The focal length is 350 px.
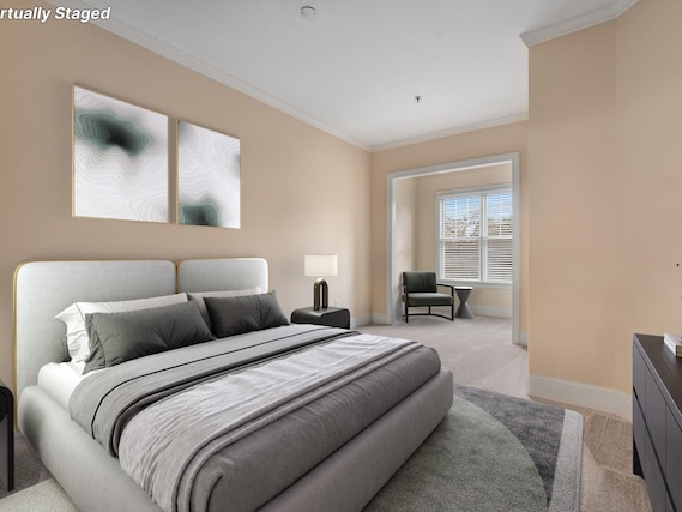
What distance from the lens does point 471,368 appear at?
11.9ft

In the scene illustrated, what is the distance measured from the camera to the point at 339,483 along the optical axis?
4.61ft

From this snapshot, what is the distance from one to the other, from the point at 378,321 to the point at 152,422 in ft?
15.7

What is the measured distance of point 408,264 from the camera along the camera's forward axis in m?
7.31

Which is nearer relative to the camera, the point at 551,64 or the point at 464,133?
the point at 551,64

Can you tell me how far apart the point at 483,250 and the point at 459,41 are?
4596 millimetres

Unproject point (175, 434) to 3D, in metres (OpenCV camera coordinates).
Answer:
(-0.61, 0.66, 1.31)

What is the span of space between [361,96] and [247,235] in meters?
2.11

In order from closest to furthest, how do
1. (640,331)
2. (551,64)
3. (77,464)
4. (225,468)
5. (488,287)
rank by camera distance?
(225,468) < (77,464) < (640,331) < (551,64) < (488,287)

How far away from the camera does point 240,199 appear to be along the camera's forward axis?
378cm

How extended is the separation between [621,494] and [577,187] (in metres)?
2.13

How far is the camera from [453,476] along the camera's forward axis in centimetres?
182

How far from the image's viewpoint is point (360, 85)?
12.6 feet

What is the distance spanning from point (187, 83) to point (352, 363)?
3.03m

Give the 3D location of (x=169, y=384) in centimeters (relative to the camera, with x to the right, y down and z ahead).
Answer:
(-81, 61, 168)

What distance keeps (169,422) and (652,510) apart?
7.01ft

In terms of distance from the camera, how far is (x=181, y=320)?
97.6 inches

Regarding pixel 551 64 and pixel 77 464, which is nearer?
pixel 77 464

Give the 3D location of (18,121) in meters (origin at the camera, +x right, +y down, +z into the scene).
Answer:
(-2.14, -0.89, 2.39)

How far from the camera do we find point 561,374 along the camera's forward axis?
9.34 ft

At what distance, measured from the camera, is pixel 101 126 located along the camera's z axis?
274 cm

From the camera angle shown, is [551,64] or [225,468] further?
[551,64]

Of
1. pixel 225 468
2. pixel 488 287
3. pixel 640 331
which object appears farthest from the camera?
pixel 488 287
